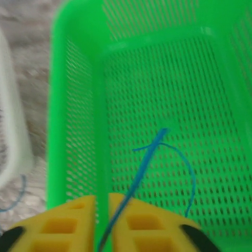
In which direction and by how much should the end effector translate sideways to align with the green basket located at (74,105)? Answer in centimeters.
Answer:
For the green basket located at (74,105): 3.2 cm to the left.
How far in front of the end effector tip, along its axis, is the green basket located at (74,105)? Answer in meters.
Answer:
0.169 m ahead.
